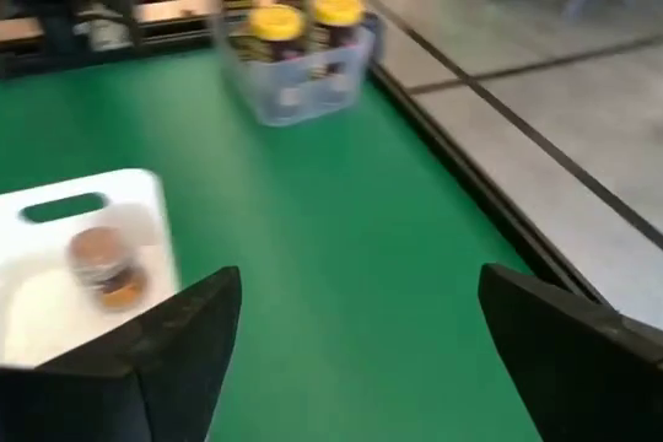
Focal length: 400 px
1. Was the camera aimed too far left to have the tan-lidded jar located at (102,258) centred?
No.
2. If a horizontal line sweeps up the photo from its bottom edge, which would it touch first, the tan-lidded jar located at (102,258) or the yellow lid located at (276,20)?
The tan-lidded jar.
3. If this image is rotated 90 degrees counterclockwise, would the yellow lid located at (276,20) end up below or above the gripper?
Below.
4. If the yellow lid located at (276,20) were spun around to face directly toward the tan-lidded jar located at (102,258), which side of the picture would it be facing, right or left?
Left.
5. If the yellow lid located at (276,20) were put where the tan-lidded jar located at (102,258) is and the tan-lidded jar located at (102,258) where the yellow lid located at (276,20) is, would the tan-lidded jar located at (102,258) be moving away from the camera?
Yes.
